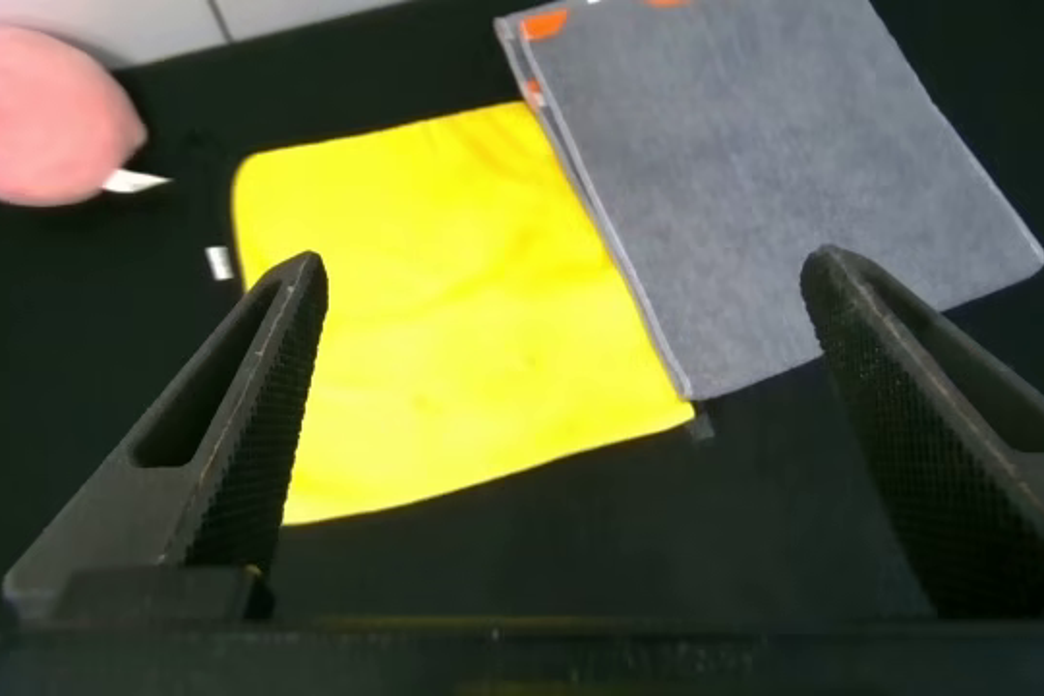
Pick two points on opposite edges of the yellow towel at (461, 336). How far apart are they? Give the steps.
Physical span ≈ 27.2 cm
Endpoints: (418, 122), (490, 478)
Span in pixels = √((490 − 418)² + (478 − 122)²) = 363 px
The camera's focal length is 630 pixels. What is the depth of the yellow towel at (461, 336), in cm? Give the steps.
Depth = focal length × physical span ÷ span in pixels = 630 × 27.2 ÷ 363 = 47.2 cm
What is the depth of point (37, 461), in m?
0.385
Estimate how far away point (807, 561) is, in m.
0.418
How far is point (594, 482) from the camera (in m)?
0.426
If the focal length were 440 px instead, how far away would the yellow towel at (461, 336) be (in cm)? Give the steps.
Depth = focal length × physical span ÷ span in pixels = 440 × 27.2 ÷ 363 = 33.0 cm
